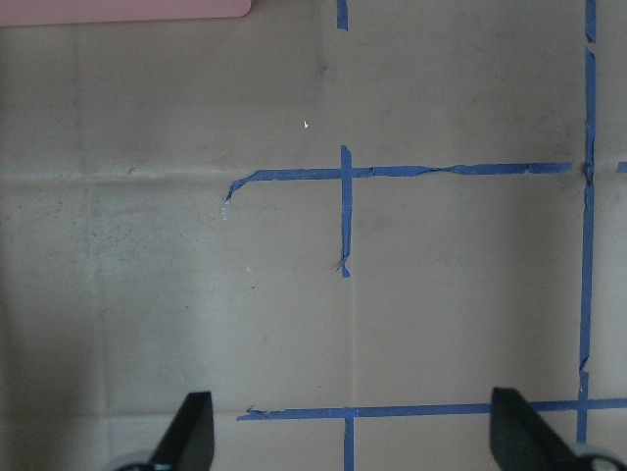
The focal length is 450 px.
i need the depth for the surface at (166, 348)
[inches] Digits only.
17.9

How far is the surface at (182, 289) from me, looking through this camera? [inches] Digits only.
17.7

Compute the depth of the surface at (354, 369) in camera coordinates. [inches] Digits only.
18.0

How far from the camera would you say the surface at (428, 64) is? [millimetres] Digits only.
434

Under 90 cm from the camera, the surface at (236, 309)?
Yes.

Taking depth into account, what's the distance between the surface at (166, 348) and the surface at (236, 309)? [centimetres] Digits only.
8.1

